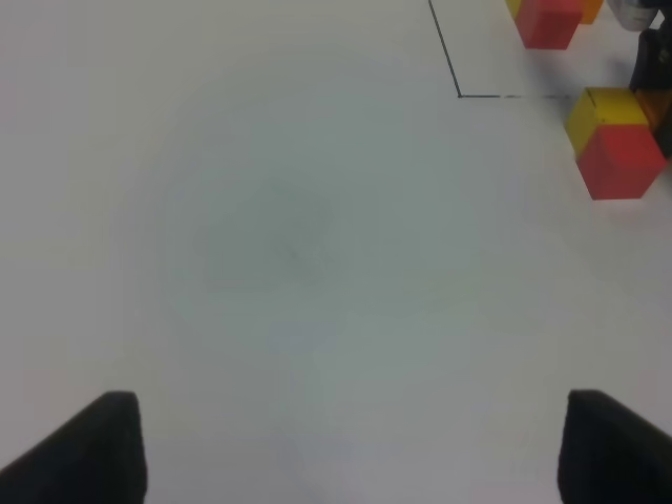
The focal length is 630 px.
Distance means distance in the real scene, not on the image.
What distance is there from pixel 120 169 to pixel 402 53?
257 millimetres

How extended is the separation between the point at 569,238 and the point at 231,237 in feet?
0.770

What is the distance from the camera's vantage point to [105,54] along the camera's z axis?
507 millimetres

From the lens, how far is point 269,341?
381 millimetres

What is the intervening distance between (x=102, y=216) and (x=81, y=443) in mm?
349

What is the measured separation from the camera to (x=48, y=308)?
37.9 centimetres

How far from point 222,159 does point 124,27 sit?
0.539 ft

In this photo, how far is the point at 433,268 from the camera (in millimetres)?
424

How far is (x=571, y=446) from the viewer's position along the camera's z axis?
114 millimetres

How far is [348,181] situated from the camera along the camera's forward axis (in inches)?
18.10

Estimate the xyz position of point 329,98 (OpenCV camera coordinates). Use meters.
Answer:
(-0.010, -0.125, 0.506)

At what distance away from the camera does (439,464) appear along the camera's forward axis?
351 mm

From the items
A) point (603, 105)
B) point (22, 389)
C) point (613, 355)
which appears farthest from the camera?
point (603, 105)

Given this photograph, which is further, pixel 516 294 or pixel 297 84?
pixel 297 84

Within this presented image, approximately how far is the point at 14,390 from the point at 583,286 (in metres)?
0.352

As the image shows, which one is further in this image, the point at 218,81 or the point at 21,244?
the point at 218,81

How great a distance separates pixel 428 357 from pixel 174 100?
0.273 meters

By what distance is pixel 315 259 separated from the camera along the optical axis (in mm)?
418

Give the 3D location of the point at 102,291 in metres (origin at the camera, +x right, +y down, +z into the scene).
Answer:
(-0.145, 0.021, 0.389)

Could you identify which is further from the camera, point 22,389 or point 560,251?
point 560,251

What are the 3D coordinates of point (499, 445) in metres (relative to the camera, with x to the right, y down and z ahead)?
(0.088, 0.106, 0.360)

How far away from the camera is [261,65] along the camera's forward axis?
520 mm

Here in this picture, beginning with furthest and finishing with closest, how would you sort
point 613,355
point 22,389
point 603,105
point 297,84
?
1. point 297,84
2. point 603,105
3. point 613,355
4. point 22,389
